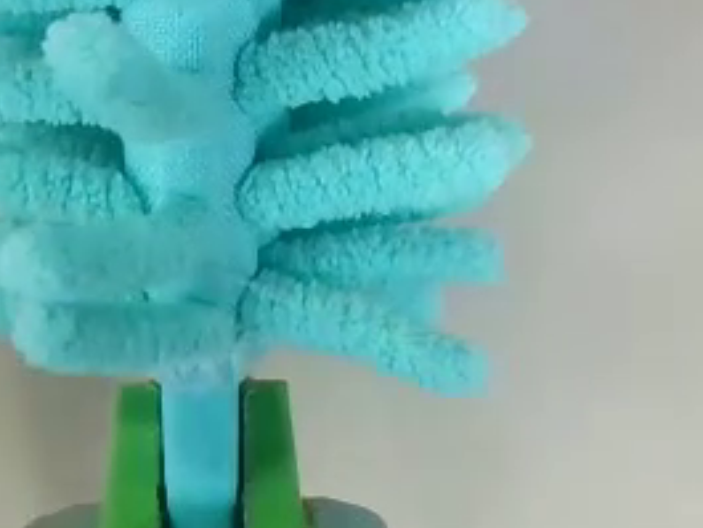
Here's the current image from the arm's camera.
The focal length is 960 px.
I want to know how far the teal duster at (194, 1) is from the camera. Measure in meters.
I'd say 0.110 m.
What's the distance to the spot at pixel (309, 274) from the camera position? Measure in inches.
Approximately 5.0 in.
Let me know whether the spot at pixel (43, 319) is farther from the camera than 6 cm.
Yes.
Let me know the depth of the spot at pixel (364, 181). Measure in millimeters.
121 mm.
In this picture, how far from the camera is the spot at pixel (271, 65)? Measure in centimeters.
11.6 cm from the camera.
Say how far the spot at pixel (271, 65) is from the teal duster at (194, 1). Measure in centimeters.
It's about 1.3 cm.
